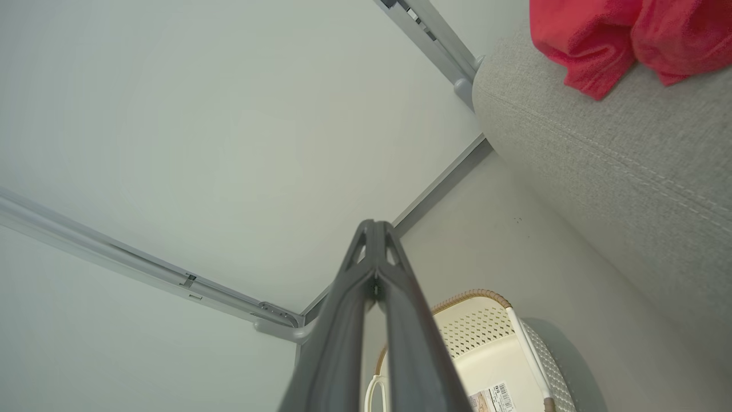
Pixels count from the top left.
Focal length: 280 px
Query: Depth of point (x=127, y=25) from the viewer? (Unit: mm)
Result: 560 mm
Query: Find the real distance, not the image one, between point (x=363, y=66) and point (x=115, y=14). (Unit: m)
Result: 0.527 m
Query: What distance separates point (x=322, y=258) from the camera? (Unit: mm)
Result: 940 mm
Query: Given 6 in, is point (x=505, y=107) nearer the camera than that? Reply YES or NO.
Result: NO
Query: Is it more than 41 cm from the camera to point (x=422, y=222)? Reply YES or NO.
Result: YES
